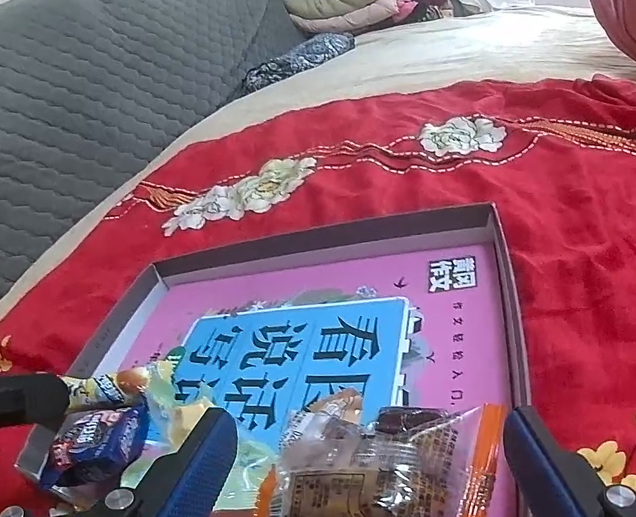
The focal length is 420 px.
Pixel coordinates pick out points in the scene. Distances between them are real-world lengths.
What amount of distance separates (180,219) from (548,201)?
16.08 inches

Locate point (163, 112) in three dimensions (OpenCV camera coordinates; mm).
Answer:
(-417, -390, 1007)

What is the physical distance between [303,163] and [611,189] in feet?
1.113

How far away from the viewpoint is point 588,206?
0.813 ft

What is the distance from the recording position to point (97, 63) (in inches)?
32.98

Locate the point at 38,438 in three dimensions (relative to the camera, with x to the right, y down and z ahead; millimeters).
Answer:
(-206, 119, 228)

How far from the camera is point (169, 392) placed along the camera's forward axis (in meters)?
0.249

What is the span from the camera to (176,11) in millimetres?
1078

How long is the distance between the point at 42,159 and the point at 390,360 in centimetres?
82.9

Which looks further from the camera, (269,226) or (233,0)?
(233,0)

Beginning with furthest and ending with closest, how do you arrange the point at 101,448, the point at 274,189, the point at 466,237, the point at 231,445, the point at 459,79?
the point at 459,79, the point at 274,189, the point at 466,237, the point at 101,448, the point at 231,445

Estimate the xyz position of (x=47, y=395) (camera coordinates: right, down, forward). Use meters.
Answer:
(-0.106, 0.048, 0.128)

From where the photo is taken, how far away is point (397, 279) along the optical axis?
274 mm

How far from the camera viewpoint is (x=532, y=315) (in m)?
0.204

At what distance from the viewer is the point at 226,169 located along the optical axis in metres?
0.592

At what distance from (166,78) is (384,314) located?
1052 millimetres

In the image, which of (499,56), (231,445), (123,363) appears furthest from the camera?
(499,56)

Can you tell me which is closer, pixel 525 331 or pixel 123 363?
pixel 525 331

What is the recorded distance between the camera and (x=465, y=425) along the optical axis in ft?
0.404

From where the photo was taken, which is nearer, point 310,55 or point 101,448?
point 101,448

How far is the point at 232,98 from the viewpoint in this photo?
1.249m

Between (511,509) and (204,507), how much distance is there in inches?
4.23

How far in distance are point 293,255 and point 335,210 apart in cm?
6.9
